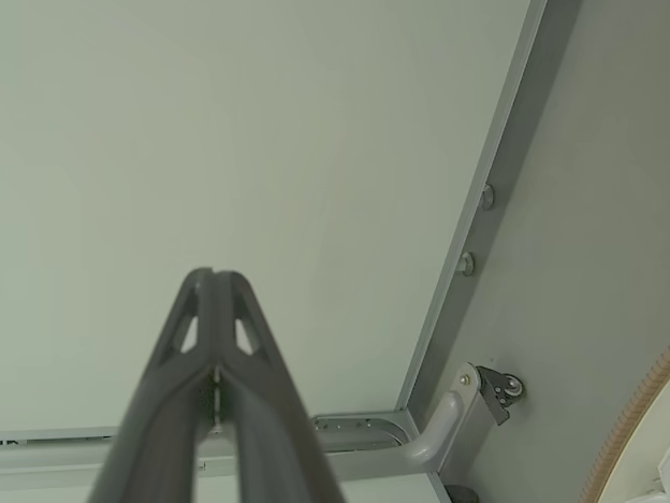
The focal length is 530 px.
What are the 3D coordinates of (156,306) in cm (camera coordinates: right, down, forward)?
(-24.7, 8.0, 71.3)

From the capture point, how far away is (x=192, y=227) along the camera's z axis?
2.188 feet

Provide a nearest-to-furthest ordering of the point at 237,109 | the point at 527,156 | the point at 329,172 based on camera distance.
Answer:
the point at 237,109, the point at 329,172, the point at 527,156

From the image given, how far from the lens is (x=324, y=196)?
0.70m

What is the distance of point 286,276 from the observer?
75.5 cm

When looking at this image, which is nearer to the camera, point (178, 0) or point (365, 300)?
point (178, 0)

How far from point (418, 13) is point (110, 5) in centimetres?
33.1

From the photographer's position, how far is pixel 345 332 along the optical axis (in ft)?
2.78

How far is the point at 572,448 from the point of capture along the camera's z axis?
2.354 feet

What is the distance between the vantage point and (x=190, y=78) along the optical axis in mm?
565

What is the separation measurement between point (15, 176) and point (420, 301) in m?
0.60

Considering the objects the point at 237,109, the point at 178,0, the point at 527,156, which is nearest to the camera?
the point at 178,0

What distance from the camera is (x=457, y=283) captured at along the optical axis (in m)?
0.94

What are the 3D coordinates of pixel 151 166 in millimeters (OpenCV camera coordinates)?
(-216, -103, 605)

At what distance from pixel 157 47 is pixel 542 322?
58.6 centimetres

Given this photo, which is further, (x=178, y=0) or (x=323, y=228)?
(x=323, y=228)

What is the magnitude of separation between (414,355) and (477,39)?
49.3 centimetres

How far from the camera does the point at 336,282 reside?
78.8cm

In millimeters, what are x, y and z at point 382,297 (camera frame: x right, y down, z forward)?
(67, 68, 827)

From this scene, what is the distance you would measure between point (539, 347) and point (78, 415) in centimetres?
67.2

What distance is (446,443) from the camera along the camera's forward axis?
2.723 feet

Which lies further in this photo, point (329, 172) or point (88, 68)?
point (329, 172)

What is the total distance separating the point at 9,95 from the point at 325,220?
41.9cm
